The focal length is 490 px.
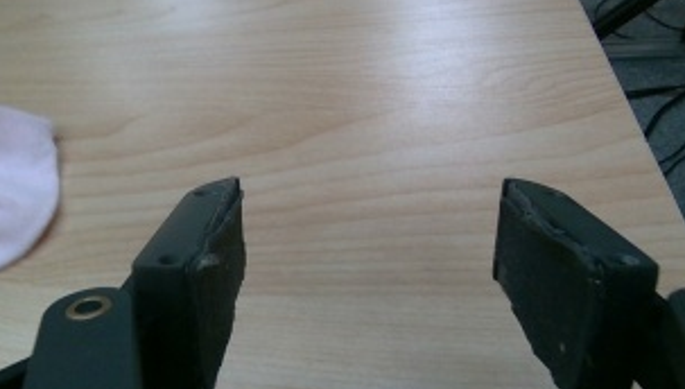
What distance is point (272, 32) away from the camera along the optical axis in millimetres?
249

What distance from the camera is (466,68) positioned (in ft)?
0.700

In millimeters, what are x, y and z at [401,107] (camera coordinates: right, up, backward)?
(24, 36, -200)

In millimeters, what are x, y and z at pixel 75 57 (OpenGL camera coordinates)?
(-140, 72, -252)

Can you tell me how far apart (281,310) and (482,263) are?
0.061m

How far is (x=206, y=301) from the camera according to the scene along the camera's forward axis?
73 millimetres

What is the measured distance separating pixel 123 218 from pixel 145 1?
0.570 ft

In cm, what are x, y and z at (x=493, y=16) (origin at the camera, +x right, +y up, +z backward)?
(7.4, 8.7, -24.0)

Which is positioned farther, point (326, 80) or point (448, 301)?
point (326, 80)

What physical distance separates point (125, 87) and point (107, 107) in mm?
16

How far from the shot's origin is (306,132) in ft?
0.640

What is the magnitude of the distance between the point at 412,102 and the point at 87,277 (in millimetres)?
136

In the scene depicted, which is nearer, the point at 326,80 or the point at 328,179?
the point at 328,179

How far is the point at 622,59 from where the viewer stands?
4.260 feet

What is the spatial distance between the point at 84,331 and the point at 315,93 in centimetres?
16.3

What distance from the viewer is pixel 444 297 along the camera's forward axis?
14.2 centimetres

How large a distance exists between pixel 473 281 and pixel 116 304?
0.344 ft

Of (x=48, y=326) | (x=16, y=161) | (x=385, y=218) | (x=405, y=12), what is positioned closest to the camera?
(x=48, y=326)

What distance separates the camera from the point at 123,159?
19.5 centimetres

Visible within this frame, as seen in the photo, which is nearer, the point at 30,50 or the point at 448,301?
the point at 448,301

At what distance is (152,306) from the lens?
0.069 m

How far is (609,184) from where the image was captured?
0.165 metres

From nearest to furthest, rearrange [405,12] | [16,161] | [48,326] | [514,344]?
[48,326], [514,344], [16,161], [405,12]
